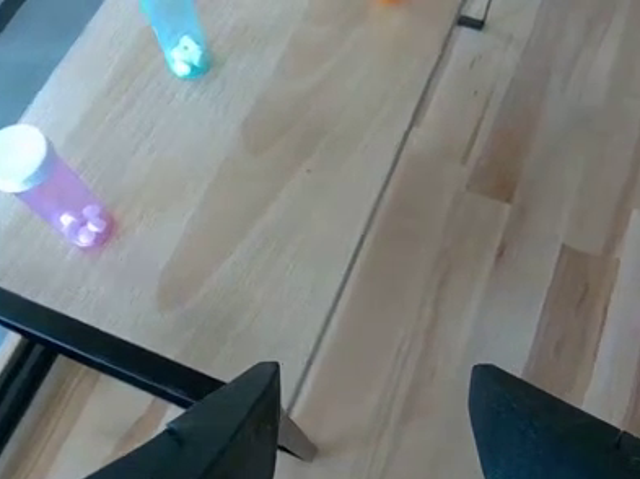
Query: If we only count the gripper's forward direction, how far is the pink bottle at pixel (x=25, y=168) from the fingertips, in cm? Reply in plain English.
Result: Close to 10.0 centimetres.
Query: How far to the side of the end effector does the pink bottle at pixel (x=25, y=168) lie, in cm? Reply in plain English.
Result: 12.5 centimetres left to line up with the pink bottle at pixel (x=25, y=168).
